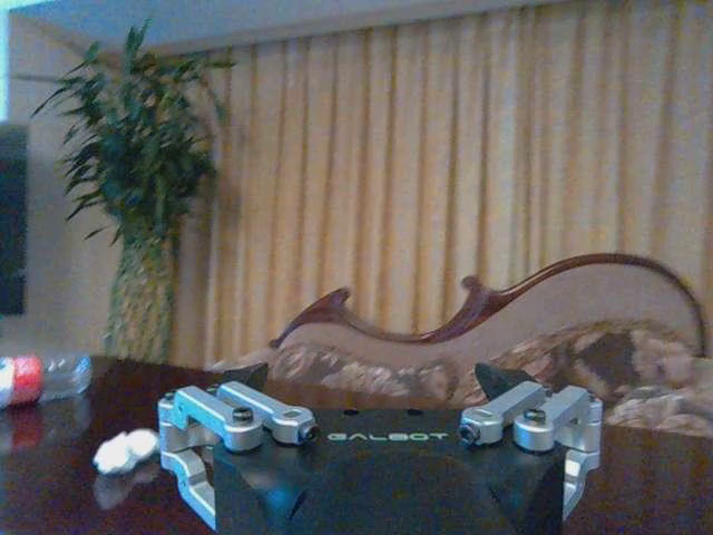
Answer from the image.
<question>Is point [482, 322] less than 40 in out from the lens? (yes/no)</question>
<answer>No.</answer>
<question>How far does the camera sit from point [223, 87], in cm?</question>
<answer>Roughly 275.8 cm.</answer>
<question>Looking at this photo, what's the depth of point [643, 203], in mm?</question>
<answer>Roughly 2051 mm.</answer>
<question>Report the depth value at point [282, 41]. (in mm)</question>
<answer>Roughly 2635 mm.</answer>
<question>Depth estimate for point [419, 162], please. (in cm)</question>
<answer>Roughly 236.4 cm.</answer>
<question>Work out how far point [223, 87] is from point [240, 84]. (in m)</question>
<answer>Roughly 0.120 m.</answer>
